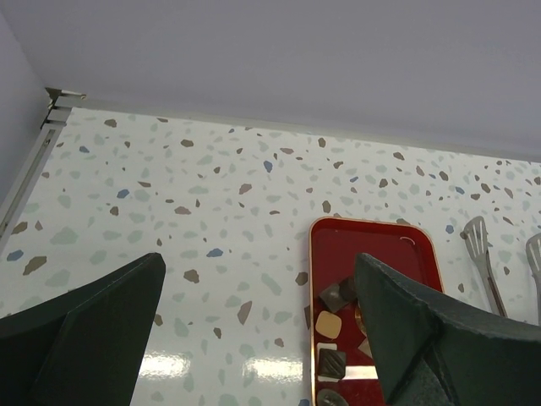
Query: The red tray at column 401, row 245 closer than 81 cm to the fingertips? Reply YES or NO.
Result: YES
